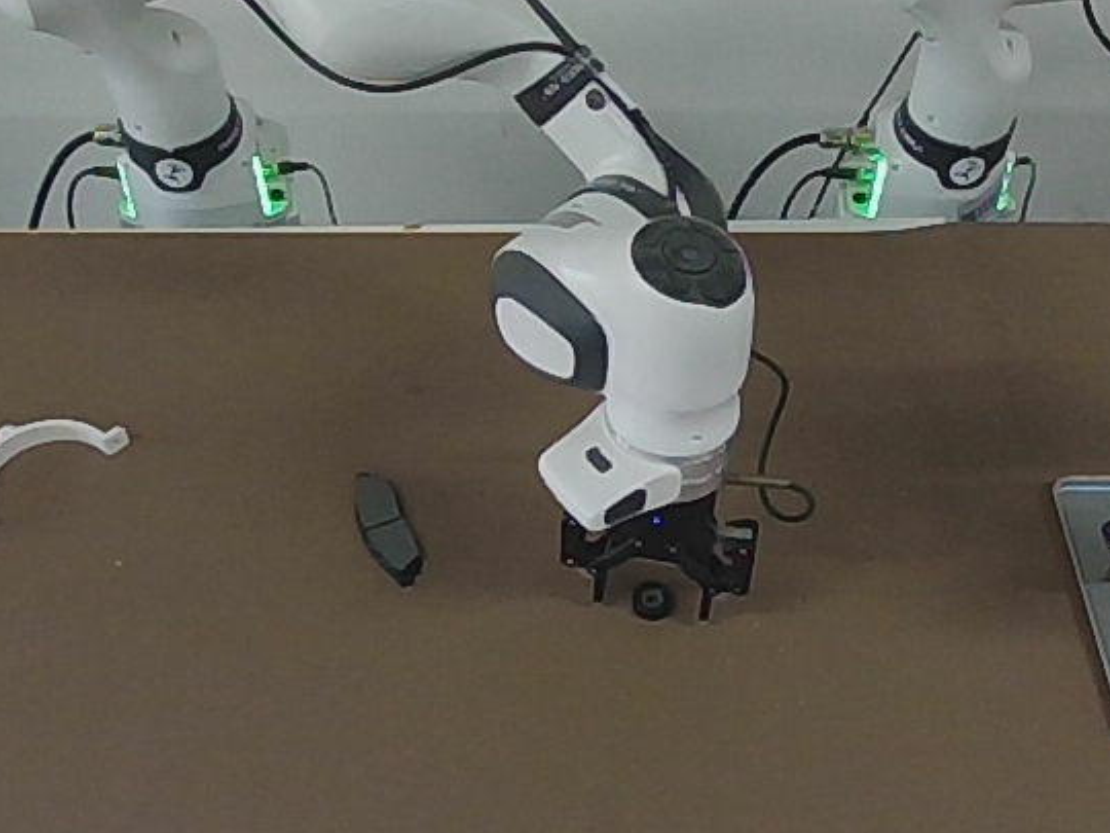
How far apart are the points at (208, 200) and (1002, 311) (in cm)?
81.0
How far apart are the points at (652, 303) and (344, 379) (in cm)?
48.0
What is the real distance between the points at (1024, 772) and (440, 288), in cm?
66.1
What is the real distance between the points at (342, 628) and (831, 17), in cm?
125.1
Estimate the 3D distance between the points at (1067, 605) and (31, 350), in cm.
91.7
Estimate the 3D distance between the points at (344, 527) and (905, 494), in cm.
47.0
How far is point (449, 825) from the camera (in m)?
0.89
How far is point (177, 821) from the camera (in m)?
0.89
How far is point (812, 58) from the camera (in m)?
1.85
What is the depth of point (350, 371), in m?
1.14
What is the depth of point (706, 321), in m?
0.72
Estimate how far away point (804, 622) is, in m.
0.99
